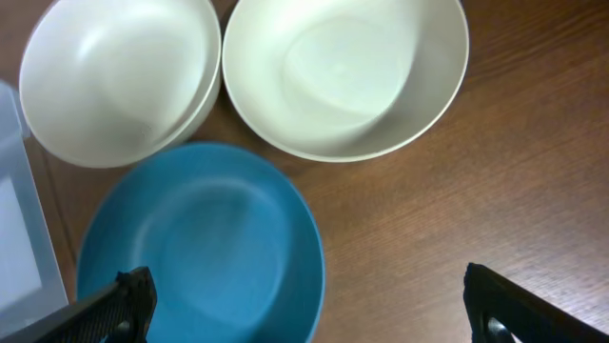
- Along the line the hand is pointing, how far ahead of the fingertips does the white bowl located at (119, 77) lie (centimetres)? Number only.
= 28.0
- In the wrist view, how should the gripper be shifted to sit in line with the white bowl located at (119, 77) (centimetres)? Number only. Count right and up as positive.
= -20.5, 2.3
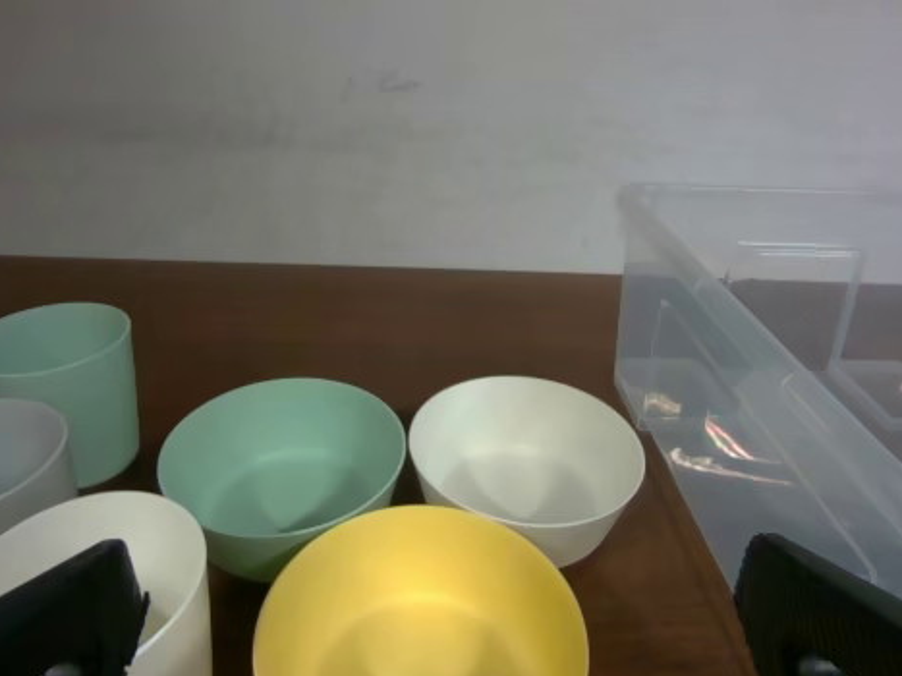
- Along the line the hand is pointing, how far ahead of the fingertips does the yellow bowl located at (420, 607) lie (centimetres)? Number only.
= 13.2
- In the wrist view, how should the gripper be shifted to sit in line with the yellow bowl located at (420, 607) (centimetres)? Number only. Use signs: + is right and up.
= -1.1, -15.7
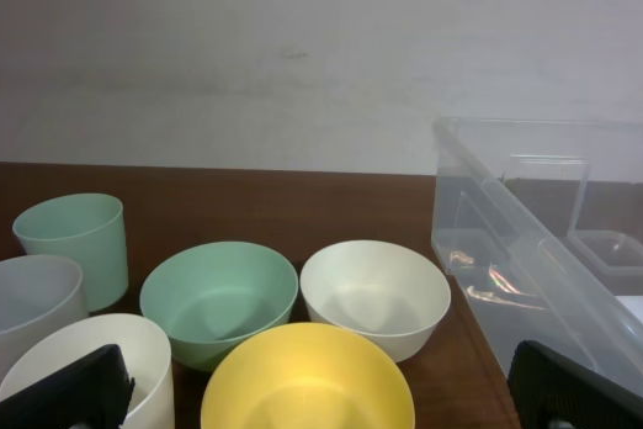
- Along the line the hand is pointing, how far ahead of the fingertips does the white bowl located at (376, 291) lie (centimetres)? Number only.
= 24.1
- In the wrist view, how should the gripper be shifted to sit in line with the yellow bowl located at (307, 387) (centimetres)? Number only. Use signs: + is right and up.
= -1.1, -15.7
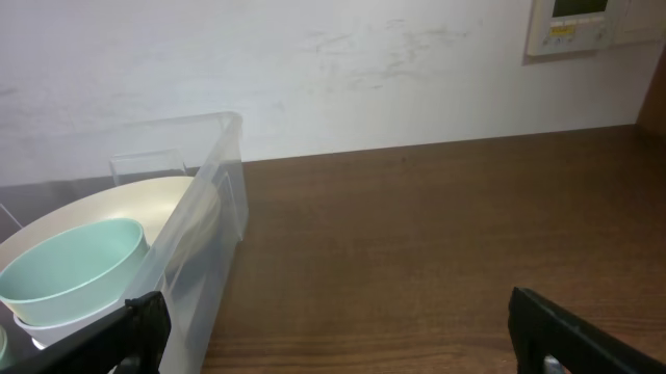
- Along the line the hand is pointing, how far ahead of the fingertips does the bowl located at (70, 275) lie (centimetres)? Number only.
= 10.5
